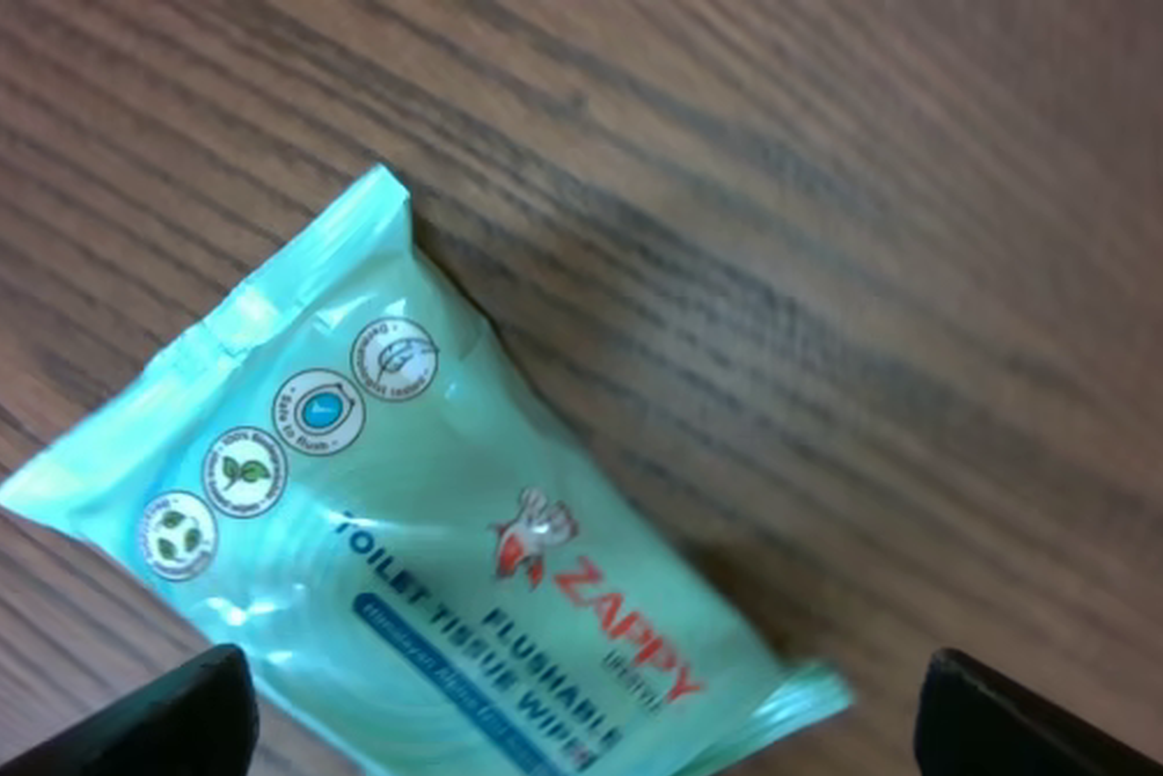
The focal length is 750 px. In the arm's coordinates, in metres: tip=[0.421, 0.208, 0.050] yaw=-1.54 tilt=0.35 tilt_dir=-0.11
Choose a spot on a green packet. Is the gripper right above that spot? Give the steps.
Green packet: at (327, 476)
Spot straight below the gripper: (572, 605)
Error right in the picture ≈ -0.040 m
Error up in the picture ≈ 0.022 m
Picture right, in the arm's axes = (cos(yaw), sin(yaw)) = (cos(-1.54), sin(-1.54)) = (0.031, -1.000)
Picture up, in the arm's axes = (-sin(yaw), cos(yaw)) = (1.000, 0.031)
Move = error right * picture right + error up * picture up = -0.040 * (0.031, -1.000) + 0.022 * (1.000, 0.031) = (0.021, 0.041) m
Goal = tip + move = (0.421, 0.208) + (0.021, 0.041) = (0.442, 0.249) m
Distance to move = sqrt(0.021^2 + 0.041^2) = 0.046 m
Lined up (within 0.02 m)? 0.046 >= 0.02, so no
